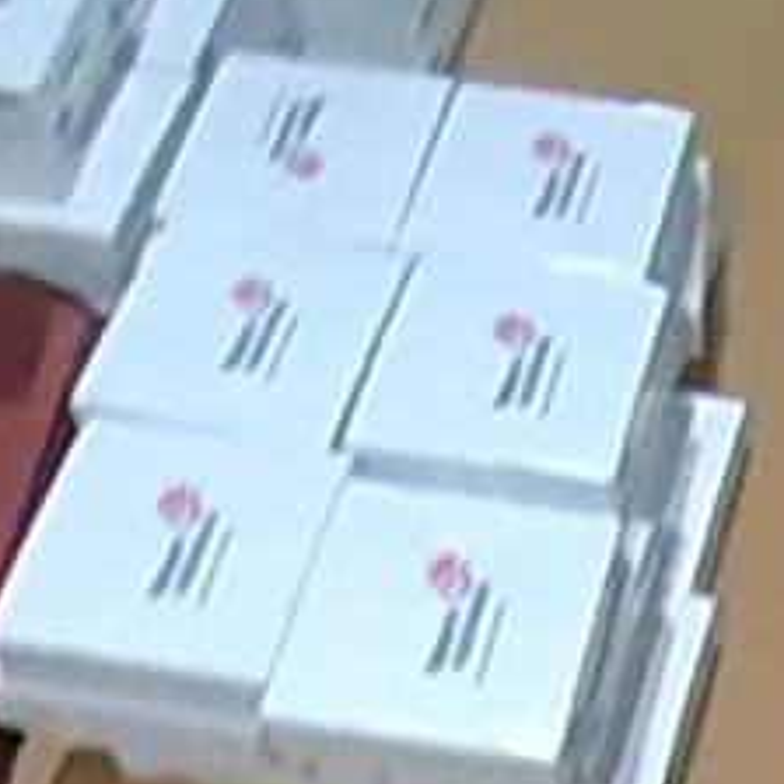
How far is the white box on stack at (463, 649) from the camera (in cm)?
60.8
